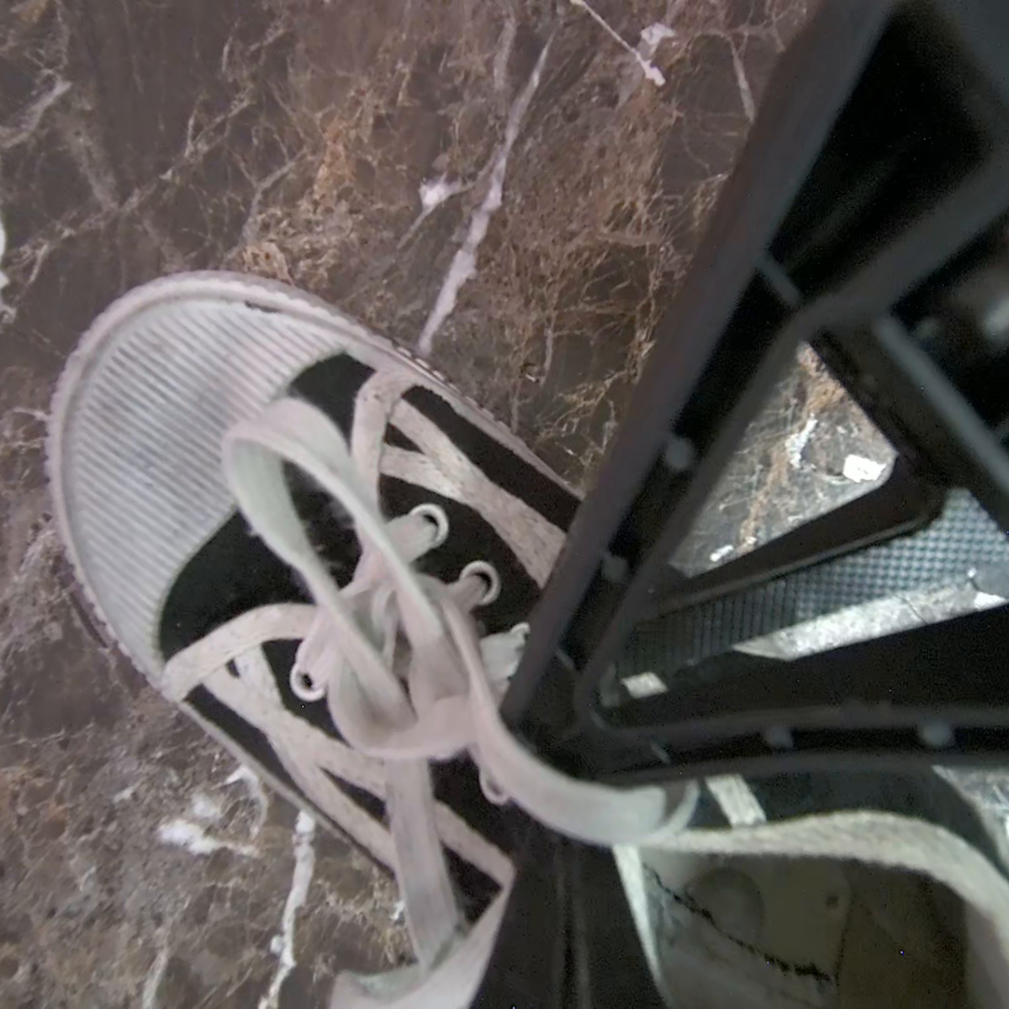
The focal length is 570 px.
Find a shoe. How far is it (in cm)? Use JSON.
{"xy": [290, 573], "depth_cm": 12.0}
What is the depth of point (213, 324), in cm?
11.4
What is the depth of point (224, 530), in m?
0.117
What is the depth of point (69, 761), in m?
0.156
